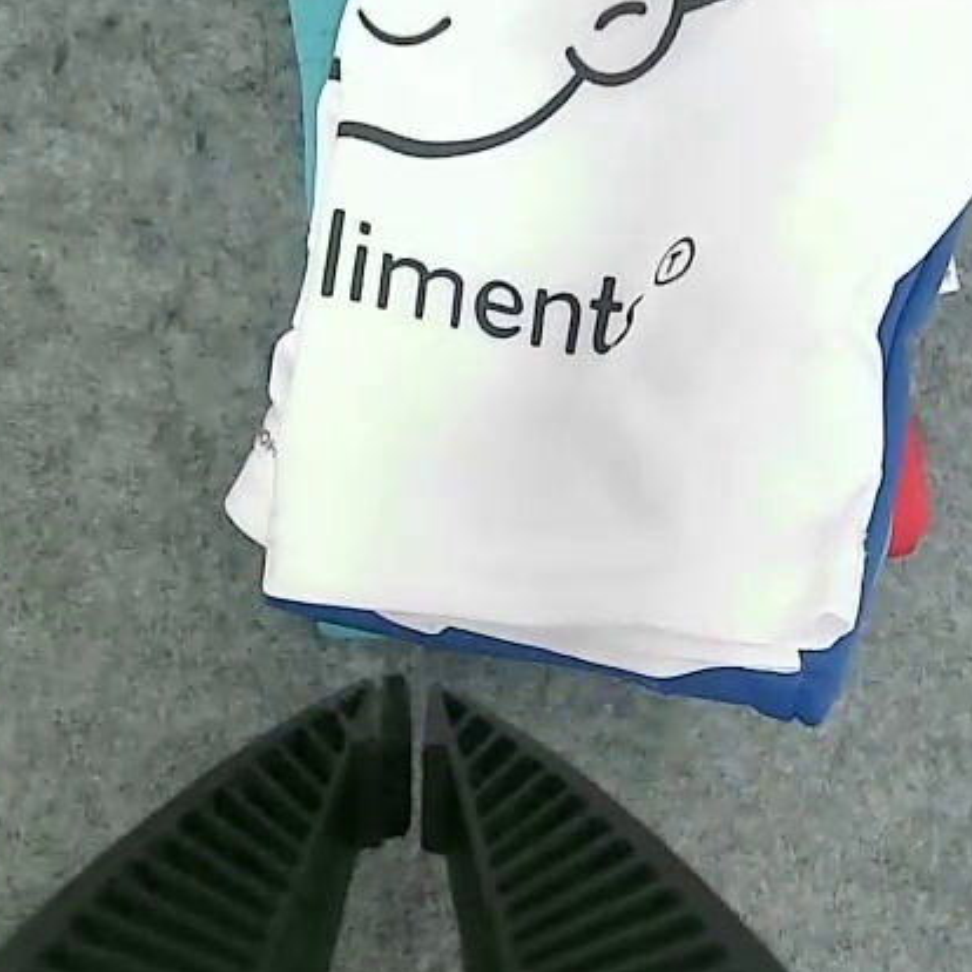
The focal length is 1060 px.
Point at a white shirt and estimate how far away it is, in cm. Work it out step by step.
Location: (646, 325)
Opposite edges: (308, 235), (912, 353)
Apparent size = √((912 − 308)² + (353 − 235)²) = 615 px
Actual size ≈ 13.4 cm
Distance = focal length × actual size ÷ apparent size = 1060 × 13.4 ÷ 615 = 23.1 cm
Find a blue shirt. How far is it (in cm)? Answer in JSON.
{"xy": [898, 360], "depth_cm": 23.6}
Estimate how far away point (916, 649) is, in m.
0.309
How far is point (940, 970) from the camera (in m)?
0.303
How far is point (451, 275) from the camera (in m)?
0.226
